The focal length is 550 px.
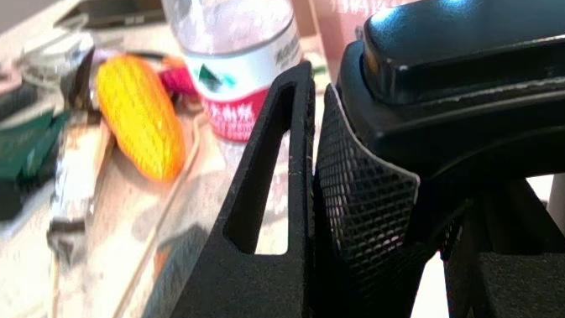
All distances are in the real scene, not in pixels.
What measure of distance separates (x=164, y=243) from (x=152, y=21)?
39.6cm

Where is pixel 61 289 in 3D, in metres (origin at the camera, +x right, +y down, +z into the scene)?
(-0.131, 0.077, 0.342)

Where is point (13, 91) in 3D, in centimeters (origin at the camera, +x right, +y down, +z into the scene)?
(-25.3, -6.5, 53.1)

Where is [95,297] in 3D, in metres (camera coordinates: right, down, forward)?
(-0.108, 0.079, 0.332)

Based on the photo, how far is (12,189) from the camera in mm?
402

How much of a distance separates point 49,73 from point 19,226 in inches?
7.66

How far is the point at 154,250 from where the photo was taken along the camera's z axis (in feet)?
1.139

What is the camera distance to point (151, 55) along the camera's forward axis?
57.1 cm

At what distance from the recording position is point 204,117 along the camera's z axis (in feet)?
1.459

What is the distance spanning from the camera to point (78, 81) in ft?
1.588

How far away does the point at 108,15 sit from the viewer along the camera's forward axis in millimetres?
667

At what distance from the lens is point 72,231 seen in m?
0.354

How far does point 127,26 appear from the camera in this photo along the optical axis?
65.6 cm

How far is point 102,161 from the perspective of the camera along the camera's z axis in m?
0.402

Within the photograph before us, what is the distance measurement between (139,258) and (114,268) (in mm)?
18

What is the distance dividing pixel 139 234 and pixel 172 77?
158mm

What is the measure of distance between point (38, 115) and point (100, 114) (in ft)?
0.195
